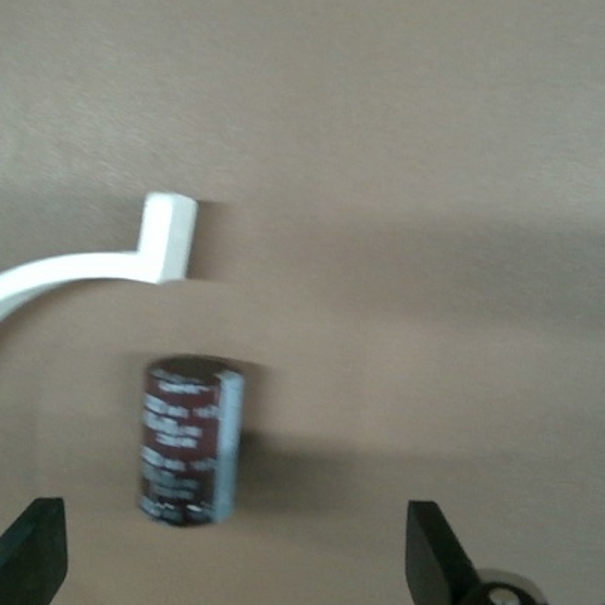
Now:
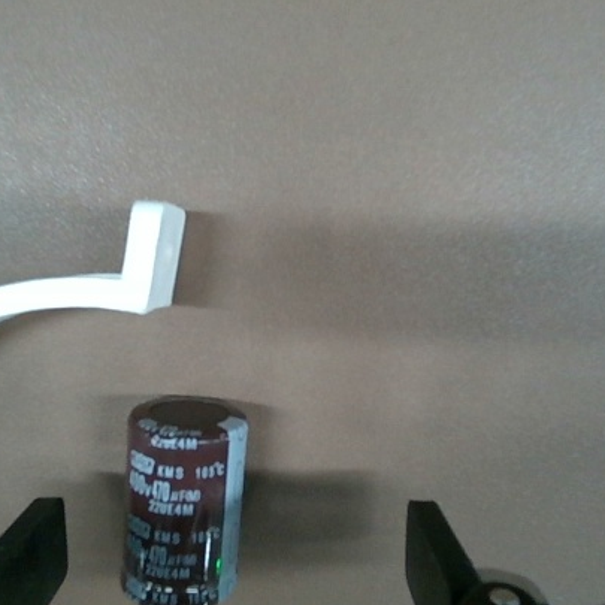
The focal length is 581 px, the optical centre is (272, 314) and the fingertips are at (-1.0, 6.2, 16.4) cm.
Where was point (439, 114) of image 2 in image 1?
[415, 119]
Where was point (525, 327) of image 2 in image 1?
[507, 314]
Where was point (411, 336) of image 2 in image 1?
[395, 315]
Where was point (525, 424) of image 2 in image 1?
[508, 405]
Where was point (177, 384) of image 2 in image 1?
[188, 345]
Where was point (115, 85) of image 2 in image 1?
[140, 96]
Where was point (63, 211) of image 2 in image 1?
[97, 200]
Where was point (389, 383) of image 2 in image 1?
[374, 353]
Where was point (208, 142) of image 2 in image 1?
[215, 143]
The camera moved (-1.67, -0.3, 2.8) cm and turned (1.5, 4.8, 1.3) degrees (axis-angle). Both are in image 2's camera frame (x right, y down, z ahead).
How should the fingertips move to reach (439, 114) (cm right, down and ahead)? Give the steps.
Same point in image 1: (415, 119)
Lens distortion: small
Without the rotation = (415, 119) rotated by (-1.5, -4.8, -1.3) degrees = (359, 136)
Shift in x = 359 - 439 = -80 px
Pixels from centre = 359 - 272 = 87 px
Depth = (focal length * move right - pixels from centre * move ahead) / shift = (581 * (-1.67) - 87 * 2.8) / (-80) = (-970.27 - 243.6) / (-80) = -1213.87 / (-80) = 15.2 cm
Right of the camera = (x - centre x) * depth / focal length = (439 - 272) * 15.2 / 581 = 4.4 cm
Down from the camera = (y - centre y) * depth / focal length = (114 - 314) * 15.2 / 581 = -5.2 cm
Offset = (right, down, depth) - fingertips = (4.4, -5.2, 15.2) - (-1.0, 6.2, 16.4) = (5.4, -11.4, -1.2) cm
Between the fingers? no
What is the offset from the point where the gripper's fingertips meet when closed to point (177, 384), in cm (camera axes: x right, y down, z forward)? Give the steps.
Same point in image 1: (188, 345)
Lens distortion: small
Without the rotation = (188, 345) rotated by (-1.5, -4.8, -1.3) degrees = (138, 363)
Shift in x = 138 - 177 = -39 px
Pixels from centre = 138 - 272 = -134 px
Depth = (focal length * move right - pixels from centre * move ahead) / shift = (581 * (-1.67) - (-134) * 2.8) / (-39) = (-970.27 - (-375.2)) / (-39) = -595.07 / (-39) = 15.3 cm
Right of the camera = (x - centre x) * depth / focal length = (177 - 272) * 15.3 / 581 = -2.5 cm
Down from the camera = (y - centre y) * depth / focal length = (384 - 314) * 15.3 / 581 = 1.8 cm
Offset = (right, down, depth) - fingertips = (-2.5, 1.8, 15.3) - (-1.0, 6.2, 16.4) = (-1.5, -4.4, -1.1) cm
Between the fingers? no
